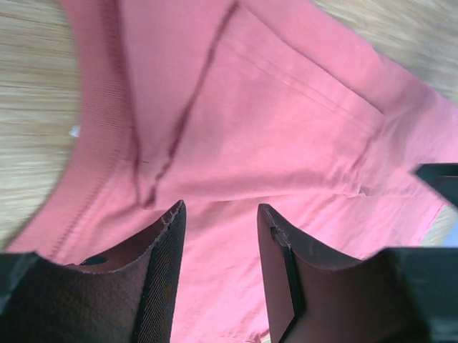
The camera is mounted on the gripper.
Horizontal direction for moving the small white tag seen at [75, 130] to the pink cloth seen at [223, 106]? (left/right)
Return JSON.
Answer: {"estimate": "right"}
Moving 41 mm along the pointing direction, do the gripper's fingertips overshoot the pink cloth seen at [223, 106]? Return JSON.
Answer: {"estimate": false}
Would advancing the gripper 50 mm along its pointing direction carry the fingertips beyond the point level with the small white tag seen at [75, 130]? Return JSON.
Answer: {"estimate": true}
